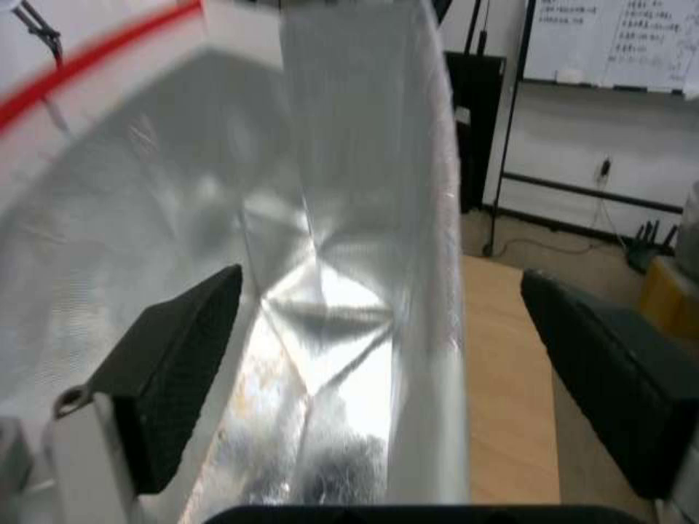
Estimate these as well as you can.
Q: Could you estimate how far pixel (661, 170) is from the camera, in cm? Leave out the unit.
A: 221.7
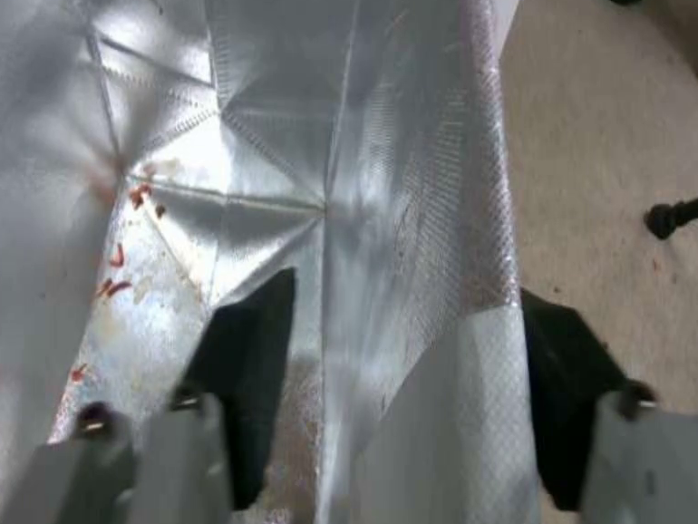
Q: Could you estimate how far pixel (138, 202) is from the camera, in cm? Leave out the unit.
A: 39.5
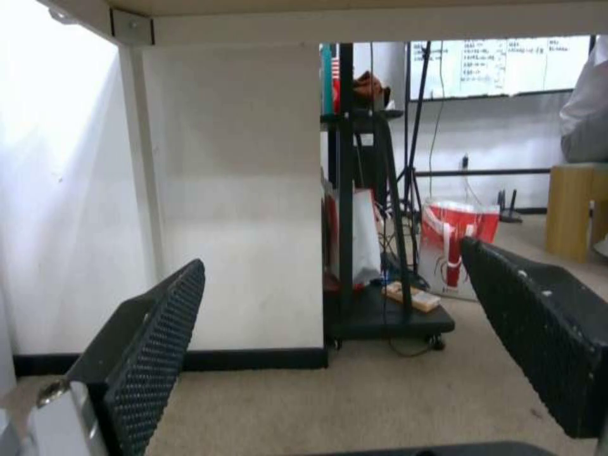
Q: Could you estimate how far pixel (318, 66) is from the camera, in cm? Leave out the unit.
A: 79.6
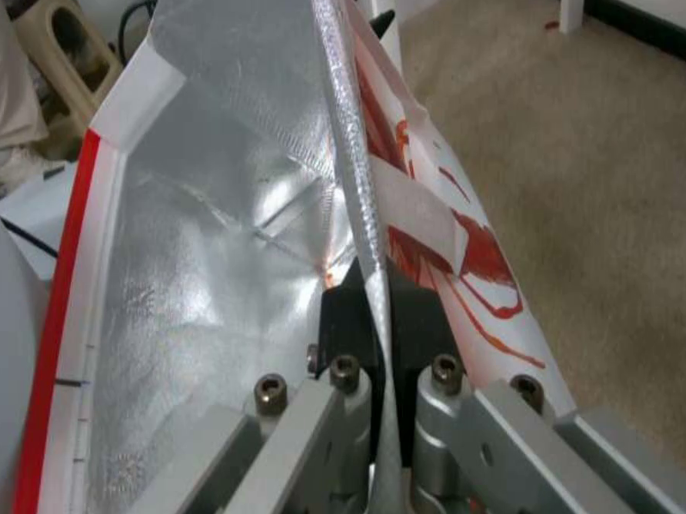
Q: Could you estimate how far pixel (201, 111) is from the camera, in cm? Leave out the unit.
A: 25.6
